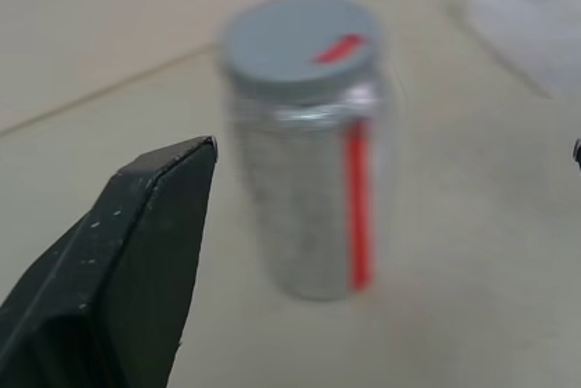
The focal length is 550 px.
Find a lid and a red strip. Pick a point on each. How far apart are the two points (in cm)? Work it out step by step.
Lid: at (297, 48), depth ≈ 16.2 cm
Red strip: at (350, 41), depth ≈ 16.5 cm
Gap in the image plane ≈ 1.6 cm
Depth gap = 16.5 - 16.2 = 0.3 cm
Straight-line distance = √(gap in the image plane² + depth gap²) = √(1.6² + 0.3²) = 1.6 cm
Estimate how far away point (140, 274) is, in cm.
6.8
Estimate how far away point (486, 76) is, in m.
0.312
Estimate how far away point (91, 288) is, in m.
0.060
